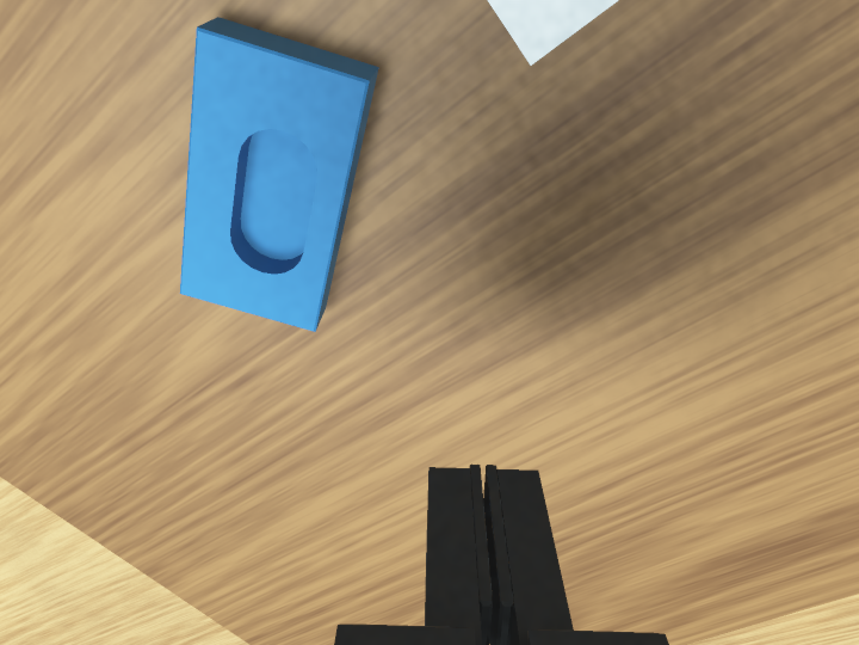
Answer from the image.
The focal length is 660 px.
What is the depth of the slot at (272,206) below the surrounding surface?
0.7 cm
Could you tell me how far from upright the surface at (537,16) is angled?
90°
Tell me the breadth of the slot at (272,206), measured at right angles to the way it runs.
1.7 cm
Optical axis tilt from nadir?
34°
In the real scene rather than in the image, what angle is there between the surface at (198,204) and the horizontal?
0°
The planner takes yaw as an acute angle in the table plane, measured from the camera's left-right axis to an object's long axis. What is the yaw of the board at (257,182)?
75°
